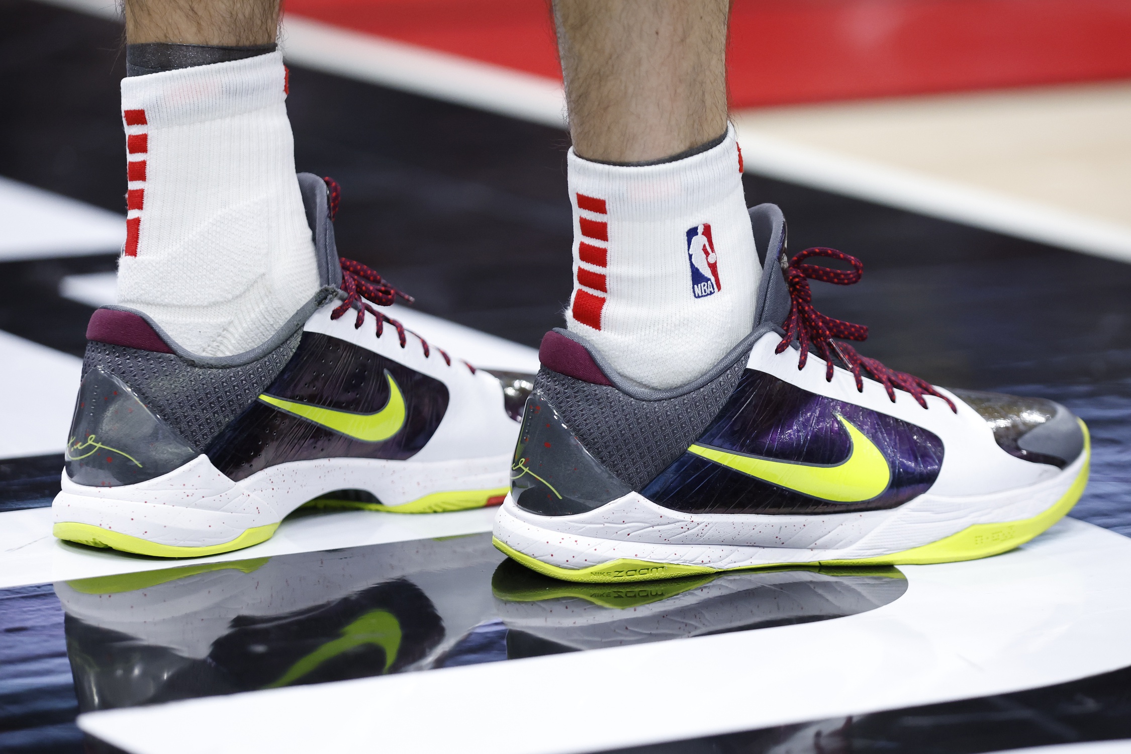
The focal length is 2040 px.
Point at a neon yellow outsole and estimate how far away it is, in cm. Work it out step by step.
Position in the image: (923, 553)
Opposite edges: (507, 553), (1081, 494)
Apparent span = sqrt((1081 - 507)**2 + (553 - 494)**2) = 577 px
True span ~ 30.5 cm
Distance from the camera = focal length * true span / apparent span = 2040 * 30.5 / 577 = 107.8 cm
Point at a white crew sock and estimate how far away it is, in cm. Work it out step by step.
Position in the image: (215, 206)
Opposite edges: (204, 66), (224, 355)
Apparent span = sqrt((224 - 204)**2 + (355 - 66)**2) = 290 px
True span ~ 15.1 cm
Distance from the camera = focal length * true span / apparent span = 2040 * 15.1 / 290 = 106.2 cm
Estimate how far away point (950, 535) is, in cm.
107.8
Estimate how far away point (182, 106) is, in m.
1.049
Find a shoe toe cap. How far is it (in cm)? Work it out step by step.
Position in the image: (1029, 426)
Opposite edges: (951, 391), (1082, 451)
Apparent span = sqrt((1082 - 951)**2 + (451 - 391)**2) = 144 px
True span ~ 7.8 cm
Distance from the camera = focal length * true span / apparent span = 2040 * 7.8 / 144 = 110.5 cm
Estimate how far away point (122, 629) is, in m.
0.980
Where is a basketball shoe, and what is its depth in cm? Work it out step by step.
Position in the image: (779, 453)
Opposite edges: (512, 462), (1087, 444)
Apparent span = sqrt((1087 - 512)**2 + (462 - 444)**2) = 575 px
True span ~ 29.6 cm
Distance from the camera = focal length * true span / apparent span = 2040 * 29.6 / 575 = 105.0 cm
